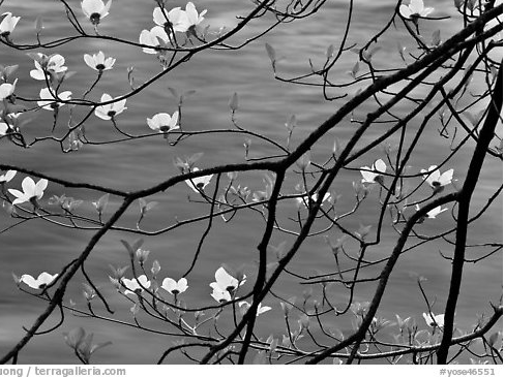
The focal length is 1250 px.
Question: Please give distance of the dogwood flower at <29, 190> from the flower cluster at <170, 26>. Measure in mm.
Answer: ~550 mm

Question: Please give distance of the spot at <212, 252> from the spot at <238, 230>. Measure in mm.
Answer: ~152 mm

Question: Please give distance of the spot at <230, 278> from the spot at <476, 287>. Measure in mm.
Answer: ~1731 mm

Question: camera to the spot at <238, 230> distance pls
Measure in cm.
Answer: ~472.5 cm

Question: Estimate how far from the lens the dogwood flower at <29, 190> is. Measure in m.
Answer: ~3.180 m

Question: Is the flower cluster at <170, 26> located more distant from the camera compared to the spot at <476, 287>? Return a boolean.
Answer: false

